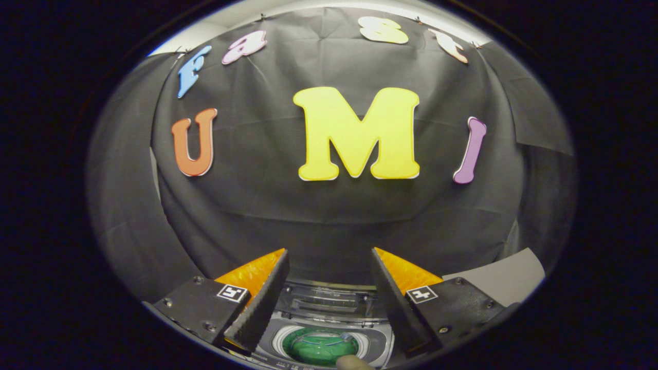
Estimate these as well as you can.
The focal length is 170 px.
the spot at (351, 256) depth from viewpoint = 63 cm
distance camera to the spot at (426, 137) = 44 cm
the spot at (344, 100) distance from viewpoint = 41 cm
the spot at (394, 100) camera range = 40 cm
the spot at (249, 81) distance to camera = 39 cm
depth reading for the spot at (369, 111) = 41 cm
